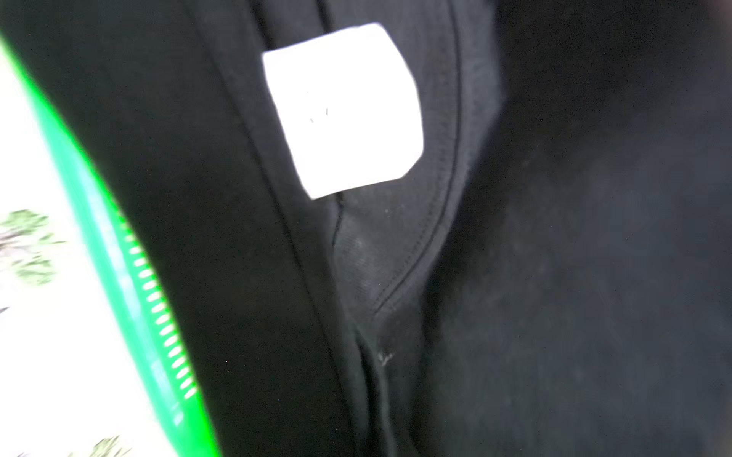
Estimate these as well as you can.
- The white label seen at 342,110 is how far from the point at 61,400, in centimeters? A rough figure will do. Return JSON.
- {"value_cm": 34}
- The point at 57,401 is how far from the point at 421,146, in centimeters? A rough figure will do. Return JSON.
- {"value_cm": 35}
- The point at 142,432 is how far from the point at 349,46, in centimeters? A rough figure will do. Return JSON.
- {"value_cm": 40}
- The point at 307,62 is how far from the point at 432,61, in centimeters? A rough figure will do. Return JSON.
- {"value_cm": 4}
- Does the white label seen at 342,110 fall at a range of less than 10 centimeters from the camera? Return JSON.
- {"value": true}
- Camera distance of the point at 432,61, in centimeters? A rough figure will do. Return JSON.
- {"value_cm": 7}
